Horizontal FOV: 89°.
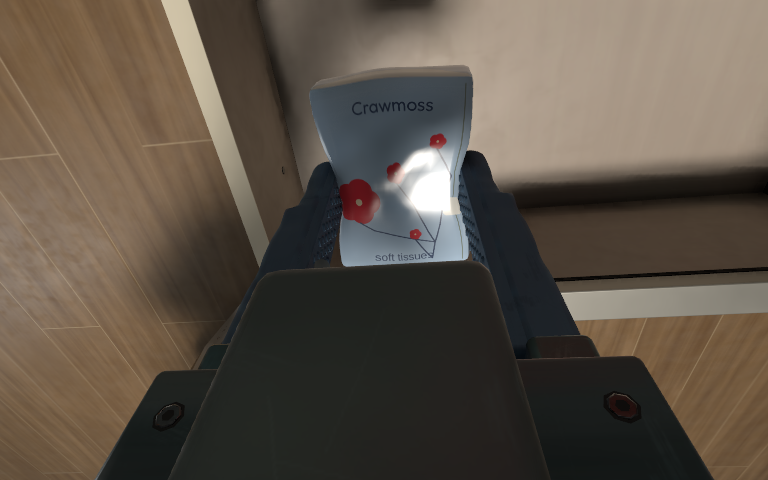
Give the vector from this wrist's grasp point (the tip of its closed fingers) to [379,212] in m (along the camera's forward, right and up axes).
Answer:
(-0.008, -0.008, -0.017)

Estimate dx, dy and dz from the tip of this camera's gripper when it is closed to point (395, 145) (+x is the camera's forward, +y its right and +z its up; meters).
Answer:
(-0.024, -0.002, 0.007)

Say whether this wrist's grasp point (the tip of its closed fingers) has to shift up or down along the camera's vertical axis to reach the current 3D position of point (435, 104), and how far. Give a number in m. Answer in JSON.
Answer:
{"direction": "up", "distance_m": 0.019}

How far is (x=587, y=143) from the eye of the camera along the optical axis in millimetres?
349

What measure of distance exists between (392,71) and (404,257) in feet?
0.25

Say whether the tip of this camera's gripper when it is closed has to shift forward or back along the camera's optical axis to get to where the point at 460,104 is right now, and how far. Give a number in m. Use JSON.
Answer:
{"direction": "back", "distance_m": 0.033}

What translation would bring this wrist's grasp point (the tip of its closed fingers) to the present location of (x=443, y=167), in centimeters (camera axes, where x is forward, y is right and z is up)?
(-2.0, 1.6, -0.1)

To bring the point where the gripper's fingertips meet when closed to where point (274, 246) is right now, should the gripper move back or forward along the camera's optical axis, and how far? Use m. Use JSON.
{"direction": "back", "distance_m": 0.052}

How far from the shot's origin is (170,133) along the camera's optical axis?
27.01 inches

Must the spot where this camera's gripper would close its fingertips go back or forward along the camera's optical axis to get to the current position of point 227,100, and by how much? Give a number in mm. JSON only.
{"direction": "forward", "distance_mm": 75}

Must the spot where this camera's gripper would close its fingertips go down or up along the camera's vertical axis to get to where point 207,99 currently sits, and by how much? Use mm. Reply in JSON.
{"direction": "up", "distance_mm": 56}

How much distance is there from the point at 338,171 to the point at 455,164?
4.4 cm

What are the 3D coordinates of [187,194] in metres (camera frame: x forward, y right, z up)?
(0.756, -0.381, 0.088)

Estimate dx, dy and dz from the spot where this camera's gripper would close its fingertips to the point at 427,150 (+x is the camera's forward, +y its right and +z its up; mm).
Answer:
(-24, 9, 5)

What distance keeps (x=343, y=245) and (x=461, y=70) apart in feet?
0.27

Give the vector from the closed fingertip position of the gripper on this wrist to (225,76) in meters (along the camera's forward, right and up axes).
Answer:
(0.074, -0.104, 0.073)

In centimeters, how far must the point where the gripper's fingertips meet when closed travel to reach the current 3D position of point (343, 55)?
19.6

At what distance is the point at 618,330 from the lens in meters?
0.92

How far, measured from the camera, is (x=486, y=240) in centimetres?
10.8

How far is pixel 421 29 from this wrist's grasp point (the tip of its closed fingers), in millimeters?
194
